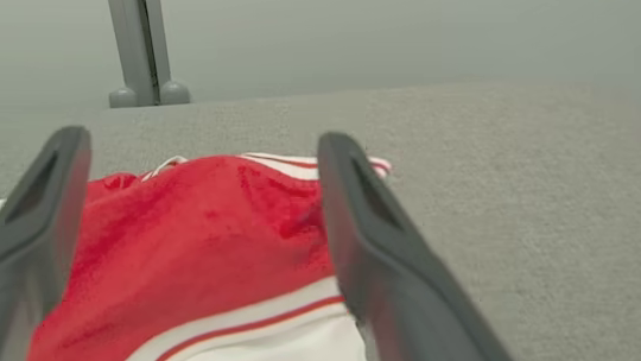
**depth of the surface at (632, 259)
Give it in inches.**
13.0

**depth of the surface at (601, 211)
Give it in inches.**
14.2

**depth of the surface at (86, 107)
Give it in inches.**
29.6

